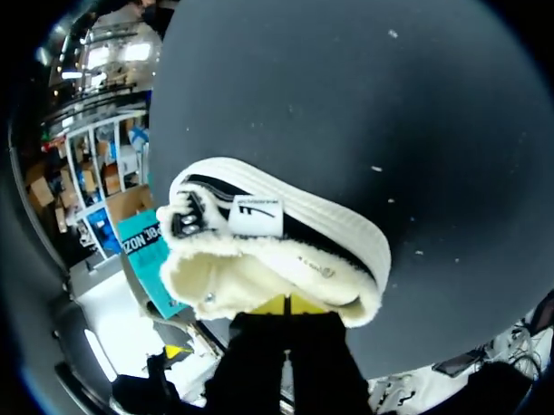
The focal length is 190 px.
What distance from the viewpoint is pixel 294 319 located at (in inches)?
2.93

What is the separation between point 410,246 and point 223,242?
126 millimetres

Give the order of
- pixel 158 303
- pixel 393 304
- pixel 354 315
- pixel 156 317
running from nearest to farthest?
pixel 354 315 < pixel 393 304 < pixel 158 303 < pixel 156 317

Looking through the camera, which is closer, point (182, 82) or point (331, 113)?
point (331, 113)

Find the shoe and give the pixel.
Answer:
[272, 235]

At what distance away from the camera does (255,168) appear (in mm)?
178

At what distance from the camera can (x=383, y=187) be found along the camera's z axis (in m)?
0.110

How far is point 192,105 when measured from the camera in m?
0.215

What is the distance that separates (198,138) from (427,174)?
9.89 inches

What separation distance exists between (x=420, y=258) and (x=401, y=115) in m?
0.098

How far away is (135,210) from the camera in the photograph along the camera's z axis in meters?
1.878

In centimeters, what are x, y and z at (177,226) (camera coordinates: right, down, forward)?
(-7.2, 1.2, 12.4)

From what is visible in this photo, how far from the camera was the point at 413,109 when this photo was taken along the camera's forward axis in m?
0.080

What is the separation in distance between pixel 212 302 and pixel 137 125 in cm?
253.1

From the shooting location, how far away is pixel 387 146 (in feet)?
0.327

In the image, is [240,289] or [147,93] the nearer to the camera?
[240,289]

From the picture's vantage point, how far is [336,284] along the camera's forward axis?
10.3 centimetres

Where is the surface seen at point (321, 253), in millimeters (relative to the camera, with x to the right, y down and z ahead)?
(26, 27, 107)
